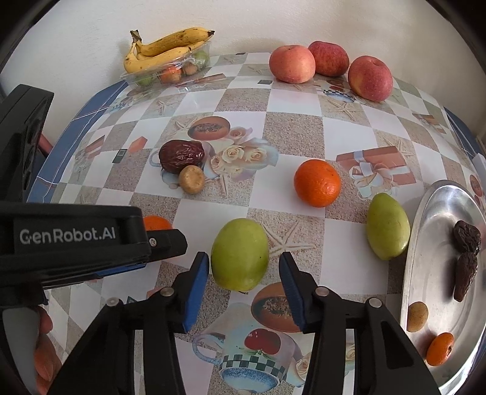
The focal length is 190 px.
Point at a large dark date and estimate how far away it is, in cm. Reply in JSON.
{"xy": [181, 156], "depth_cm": 16.0}
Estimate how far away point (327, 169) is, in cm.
12.8
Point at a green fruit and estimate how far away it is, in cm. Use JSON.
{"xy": [240, 254], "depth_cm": 11.0}
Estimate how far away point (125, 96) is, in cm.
31.4
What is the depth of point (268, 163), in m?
0.172
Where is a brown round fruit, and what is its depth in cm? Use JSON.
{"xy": [191, 179], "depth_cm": 15.6}
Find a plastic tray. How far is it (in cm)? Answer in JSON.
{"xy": [151, 76], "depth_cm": 26.5}
